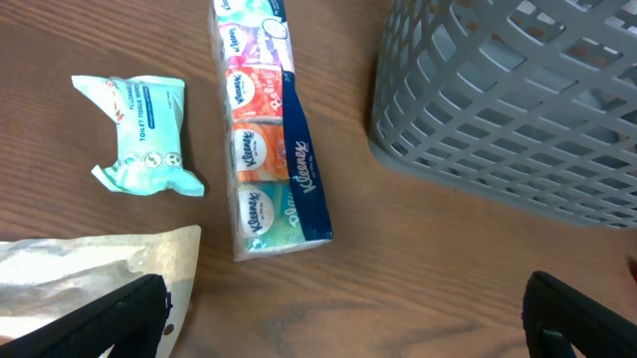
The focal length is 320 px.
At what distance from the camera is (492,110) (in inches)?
8.66

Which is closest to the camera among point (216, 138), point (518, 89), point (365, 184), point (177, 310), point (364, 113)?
point (518, 89)

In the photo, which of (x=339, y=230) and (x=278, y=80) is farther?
(x=339, y=230)

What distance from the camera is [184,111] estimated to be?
31.4 cm

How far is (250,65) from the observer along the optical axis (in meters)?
0.285

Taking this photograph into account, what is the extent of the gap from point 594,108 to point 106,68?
1.299 feet

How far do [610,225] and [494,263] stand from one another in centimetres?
14.6

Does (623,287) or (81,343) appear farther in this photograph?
(623,287)

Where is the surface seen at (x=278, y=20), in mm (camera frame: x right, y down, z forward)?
(-42, -158, 319)

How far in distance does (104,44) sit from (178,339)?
0.942 ft

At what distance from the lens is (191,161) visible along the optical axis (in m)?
0.298

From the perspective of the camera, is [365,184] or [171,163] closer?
[171,163]

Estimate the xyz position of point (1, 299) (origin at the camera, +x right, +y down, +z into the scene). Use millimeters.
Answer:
(-200, 76, 201)

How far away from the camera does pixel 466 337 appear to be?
12.19 inches

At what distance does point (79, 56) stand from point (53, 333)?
33.6 cm

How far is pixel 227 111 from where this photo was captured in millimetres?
272

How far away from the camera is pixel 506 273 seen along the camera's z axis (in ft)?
1.151

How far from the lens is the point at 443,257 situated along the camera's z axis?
336 mm

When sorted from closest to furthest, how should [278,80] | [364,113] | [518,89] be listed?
1. [518,89]
2. [278,80]
3. [364,113]

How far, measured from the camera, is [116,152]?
0.922ft

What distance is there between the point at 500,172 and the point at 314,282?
0.653 ft

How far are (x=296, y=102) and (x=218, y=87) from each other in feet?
0.340

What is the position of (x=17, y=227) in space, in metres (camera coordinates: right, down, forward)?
(-0.227, 0.036, 0.240)
